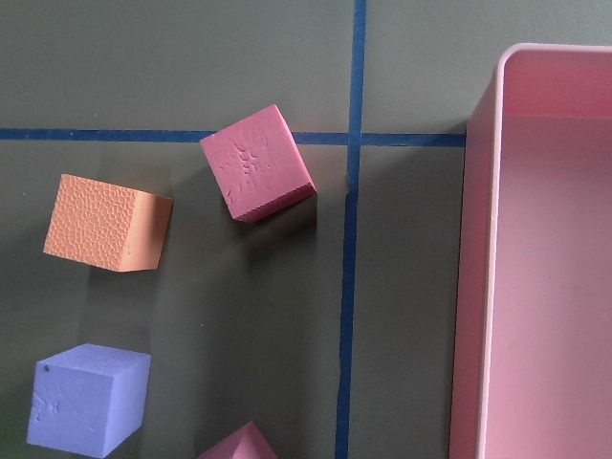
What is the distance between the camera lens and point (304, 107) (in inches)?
14.35

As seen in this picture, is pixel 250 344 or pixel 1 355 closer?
pixel 250 344

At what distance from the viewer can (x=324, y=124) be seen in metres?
0.36

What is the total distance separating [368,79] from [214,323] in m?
0.24

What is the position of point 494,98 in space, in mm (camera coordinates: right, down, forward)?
(108, -74, 255)

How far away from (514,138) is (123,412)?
36.6 centimetres

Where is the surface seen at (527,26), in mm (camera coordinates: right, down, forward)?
(174, -159, 348)

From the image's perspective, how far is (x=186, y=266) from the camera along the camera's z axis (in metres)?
0.37

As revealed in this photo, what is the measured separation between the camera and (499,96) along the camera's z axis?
250 millimetres

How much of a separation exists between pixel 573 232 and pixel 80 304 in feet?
1.32

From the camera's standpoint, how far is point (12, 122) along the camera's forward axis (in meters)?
0.39

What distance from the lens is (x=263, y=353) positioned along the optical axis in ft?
1.18

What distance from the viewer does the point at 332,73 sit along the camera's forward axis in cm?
36.3

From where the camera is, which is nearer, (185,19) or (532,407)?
(532,407)

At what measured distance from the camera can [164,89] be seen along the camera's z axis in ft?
1.24

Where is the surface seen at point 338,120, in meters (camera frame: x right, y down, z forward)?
(0.026, -0.087, 0.361)

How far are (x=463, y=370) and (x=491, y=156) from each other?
0.15m

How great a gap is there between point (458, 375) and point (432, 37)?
0.26 m

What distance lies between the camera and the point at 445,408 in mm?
344

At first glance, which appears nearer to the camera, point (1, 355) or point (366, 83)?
point (366, 83)

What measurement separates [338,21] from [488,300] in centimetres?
25.2
